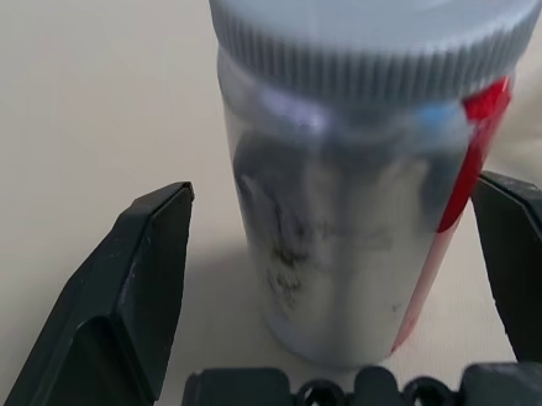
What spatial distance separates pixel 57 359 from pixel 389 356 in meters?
0.11

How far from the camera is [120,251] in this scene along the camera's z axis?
0.09 meters

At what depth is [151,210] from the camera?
10.2 centimetres

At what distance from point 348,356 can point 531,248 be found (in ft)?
0.22

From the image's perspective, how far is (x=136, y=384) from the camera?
0.292 ft

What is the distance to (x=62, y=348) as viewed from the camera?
0.07 meters

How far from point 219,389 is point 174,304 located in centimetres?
4.5

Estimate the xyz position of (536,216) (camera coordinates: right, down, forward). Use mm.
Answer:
(51, 3, 92)

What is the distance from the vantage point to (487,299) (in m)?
0.17

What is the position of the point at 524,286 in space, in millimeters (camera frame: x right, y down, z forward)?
(49, 16, 93)

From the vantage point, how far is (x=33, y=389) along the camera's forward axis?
0.07 meters

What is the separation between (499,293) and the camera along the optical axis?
10.4cm

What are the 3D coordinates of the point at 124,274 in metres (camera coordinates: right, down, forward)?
(-0.025, 0.012, 0.086)

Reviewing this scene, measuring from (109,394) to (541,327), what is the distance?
0.08m

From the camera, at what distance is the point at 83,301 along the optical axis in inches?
3.19

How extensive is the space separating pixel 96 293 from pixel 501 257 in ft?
0.27

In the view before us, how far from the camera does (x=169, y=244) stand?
0.11m
